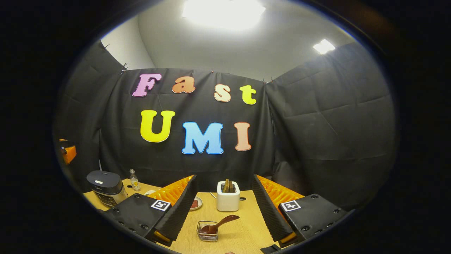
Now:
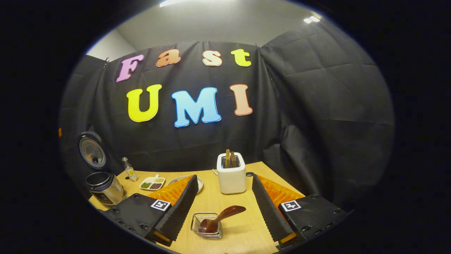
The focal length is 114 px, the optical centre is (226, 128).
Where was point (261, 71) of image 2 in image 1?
[264, 109]
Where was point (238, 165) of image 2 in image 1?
[234, 191]
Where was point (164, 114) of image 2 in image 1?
[173, 139]
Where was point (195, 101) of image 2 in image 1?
[202, 133]
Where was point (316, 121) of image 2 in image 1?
[304, 158]
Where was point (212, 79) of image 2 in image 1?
[220, 114]
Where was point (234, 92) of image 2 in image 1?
[237, 129]
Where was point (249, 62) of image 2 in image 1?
[254, 101]
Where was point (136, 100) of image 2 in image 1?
[149, 121]
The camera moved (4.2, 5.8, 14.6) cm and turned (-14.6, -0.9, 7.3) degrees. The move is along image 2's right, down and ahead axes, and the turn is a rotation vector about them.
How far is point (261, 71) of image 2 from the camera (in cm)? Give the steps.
In image 1: (264, 109)
Lens distortion: too large to triangulate
Estimated depth: about 92.4 cm
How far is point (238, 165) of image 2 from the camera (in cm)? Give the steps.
In image 1: (234, 191)
Lens distortion: too large to triangulate
Estimated depth: about 45.3 cm
